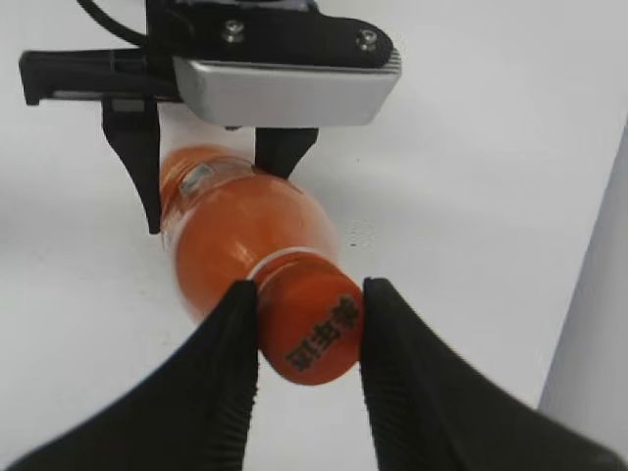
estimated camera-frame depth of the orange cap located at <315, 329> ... 11 cm.
